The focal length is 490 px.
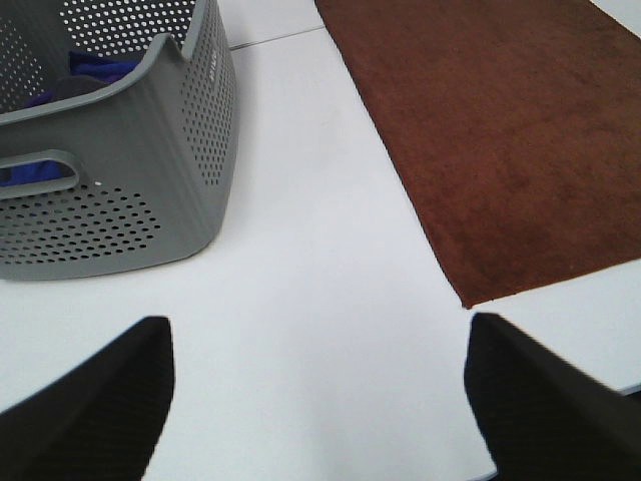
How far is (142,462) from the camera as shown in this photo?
10.2 centimetres

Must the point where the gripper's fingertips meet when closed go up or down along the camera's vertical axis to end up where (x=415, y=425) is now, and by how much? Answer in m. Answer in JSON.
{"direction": "down", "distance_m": 0.110}

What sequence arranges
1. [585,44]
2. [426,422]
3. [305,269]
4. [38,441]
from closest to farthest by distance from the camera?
[38,441] → [426,422] → [305,269] → [585,44]

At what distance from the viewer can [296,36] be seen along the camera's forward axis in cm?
68.3

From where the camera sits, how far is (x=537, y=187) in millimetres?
463

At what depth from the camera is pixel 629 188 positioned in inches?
17.71

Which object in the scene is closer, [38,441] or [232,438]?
[38,441]

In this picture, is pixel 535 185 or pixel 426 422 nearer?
pixel 426 422

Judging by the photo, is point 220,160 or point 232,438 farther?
point 220,160

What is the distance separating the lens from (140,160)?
0.312 meters

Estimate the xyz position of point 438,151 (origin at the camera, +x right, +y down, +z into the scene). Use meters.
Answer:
(0.123, -0.069, 0.509)

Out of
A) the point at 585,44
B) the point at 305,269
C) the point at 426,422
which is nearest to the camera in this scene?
the point at 426,422

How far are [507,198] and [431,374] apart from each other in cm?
18.8

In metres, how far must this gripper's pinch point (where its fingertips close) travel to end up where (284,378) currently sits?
0.269

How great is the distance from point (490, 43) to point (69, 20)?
0.485 metres

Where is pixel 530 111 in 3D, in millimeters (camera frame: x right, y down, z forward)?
(225, -114, 531)

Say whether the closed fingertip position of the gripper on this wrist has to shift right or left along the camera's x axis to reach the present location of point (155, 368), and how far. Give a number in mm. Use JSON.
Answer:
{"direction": "left", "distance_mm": 35}

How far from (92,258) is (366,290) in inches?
8.88

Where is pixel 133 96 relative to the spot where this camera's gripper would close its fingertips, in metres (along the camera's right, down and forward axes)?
(-0.100, -0.098, 0.148)

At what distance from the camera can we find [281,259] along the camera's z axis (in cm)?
44.4

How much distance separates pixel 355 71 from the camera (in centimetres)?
61.5

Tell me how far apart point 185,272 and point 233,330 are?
79 mm

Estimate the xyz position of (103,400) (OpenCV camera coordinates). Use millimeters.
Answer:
(-36, 31, 84)

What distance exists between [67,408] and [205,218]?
334 millimetres

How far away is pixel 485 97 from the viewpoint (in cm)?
55.4

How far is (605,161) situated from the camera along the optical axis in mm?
474

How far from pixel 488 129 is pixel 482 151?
0.112 ft
